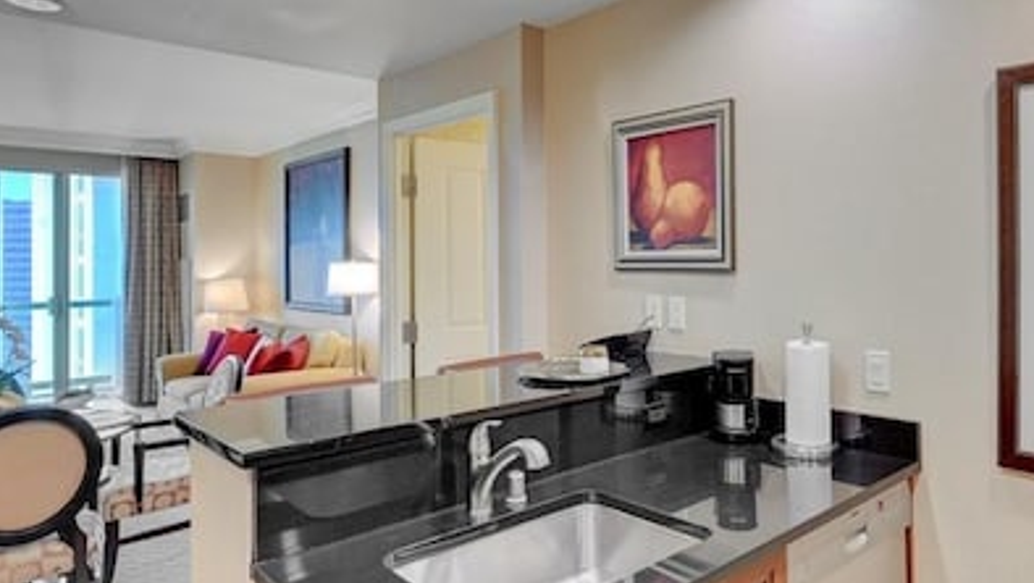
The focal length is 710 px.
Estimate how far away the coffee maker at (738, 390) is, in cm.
215.2
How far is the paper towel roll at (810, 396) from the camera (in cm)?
195.6
